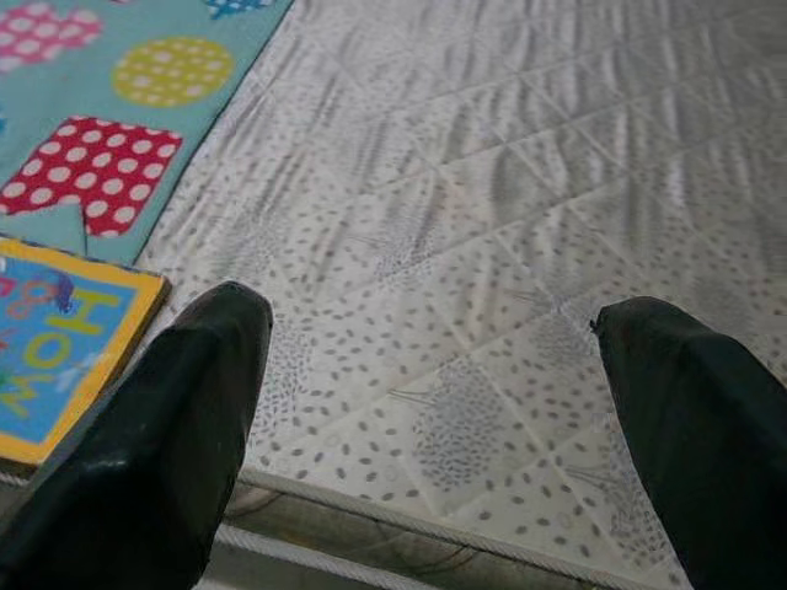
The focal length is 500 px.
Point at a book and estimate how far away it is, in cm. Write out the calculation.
Location: (55, 349)
Endpoints: (30, 464), (83, 259)
Apparent span = sqrt((83 - 30)**2 + (464 - 259)**2) = 212 px
Real span ~ 17.0 cm
Distance = focal length * real span / apparent span = 500 * 17.0 / 212 = 40.1 cm
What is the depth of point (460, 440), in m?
0.39
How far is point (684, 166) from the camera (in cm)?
57.9
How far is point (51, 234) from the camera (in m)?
0.45
